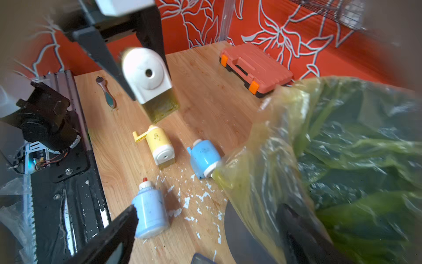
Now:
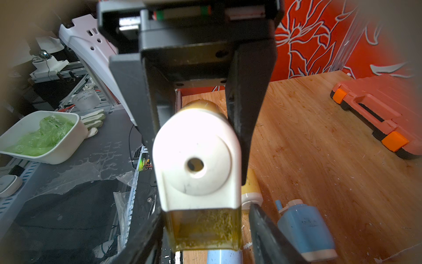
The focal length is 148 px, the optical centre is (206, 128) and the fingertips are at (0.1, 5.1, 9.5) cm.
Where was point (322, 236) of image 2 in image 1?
[213, 155]
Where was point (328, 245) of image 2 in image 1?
[216, 159]
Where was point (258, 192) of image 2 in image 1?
[168, 143]
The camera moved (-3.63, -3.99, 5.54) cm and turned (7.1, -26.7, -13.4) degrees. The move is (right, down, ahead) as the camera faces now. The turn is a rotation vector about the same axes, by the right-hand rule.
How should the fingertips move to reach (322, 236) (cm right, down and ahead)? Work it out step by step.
Match in image 1: (213, 155)
Lens distortion: small, but non-square pixels can throw off triangulation
Depth by eye: about 22.1 cm
Right of the camera: about 17.4 cm
Down from the camera: about 15.0 cm
From the fingertips = (right, down, depth) - fingertips = (17.4, 15.0, 22.1) - (0.1, 5.1, 9.5) = (17.3, 9.9, 12.6) cm
Would the fingertips close on that exact spot? no
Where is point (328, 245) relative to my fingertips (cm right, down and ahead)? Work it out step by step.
Match in image 1: (216, 159)
Lens distortion: small, but non-square pixels can throw off triangulation
Depth by eye: about 21.5 cm
Right of the camera: about 17.8 cm
Down from the camera: about 15.8 cm
From the fingertips = (right, down, depth) - fingertips = (17.8, 15.8, 21.5) - (0.1, 5.1, 9.5) = (17.7, 10.7, 12.0) cm
Would the fingertips close on that exact spot? no
